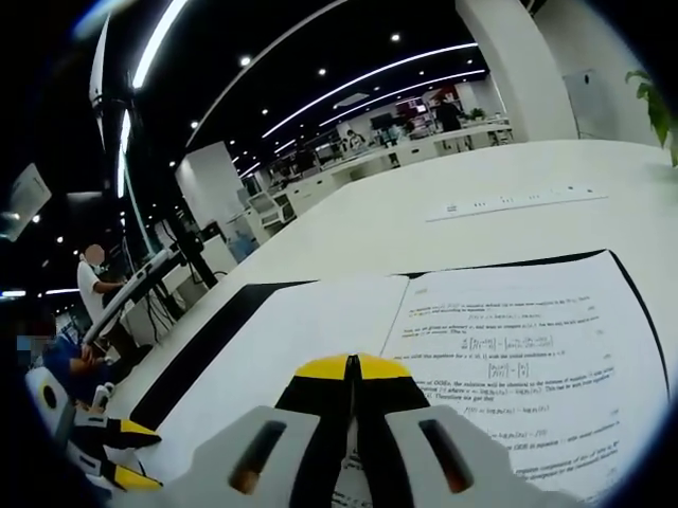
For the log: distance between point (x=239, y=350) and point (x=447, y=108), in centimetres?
450.9 cm.
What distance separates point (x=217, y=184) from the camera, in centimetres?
389.1 cm.
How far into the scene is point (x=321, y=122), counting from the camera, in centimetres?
512.2 cm.
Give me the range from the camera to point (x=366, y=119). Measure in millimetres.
5092 mm.
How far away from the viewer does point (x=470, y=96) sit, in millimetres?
4314 mm.
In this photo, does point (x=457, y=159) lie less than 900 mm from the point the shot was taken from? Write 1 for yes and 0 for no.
1
